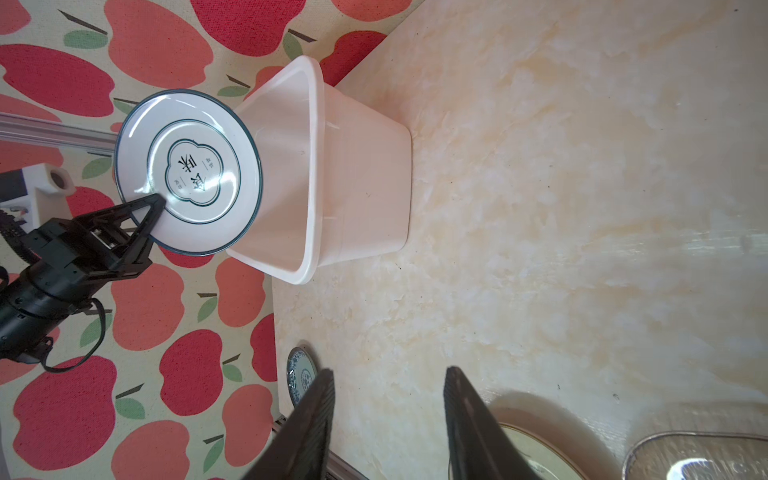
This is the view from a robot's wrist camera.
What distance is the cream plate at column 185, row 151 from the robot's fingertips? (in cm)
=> 35.4 centimeters
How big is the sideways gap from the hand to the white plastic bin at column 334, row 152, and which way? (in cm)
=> 5.4 centimeters to the left
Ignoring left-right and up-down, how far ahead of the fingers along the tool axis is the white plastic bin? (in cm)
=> 23.2 centimeters
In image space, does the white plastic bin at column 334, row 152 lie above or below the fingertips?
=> above
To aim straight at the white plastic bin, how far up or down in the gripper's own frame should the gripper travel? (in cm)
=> 2.6 centimeters up
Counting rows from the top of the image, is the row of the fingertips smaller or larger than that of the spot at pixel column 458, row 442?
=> smaller
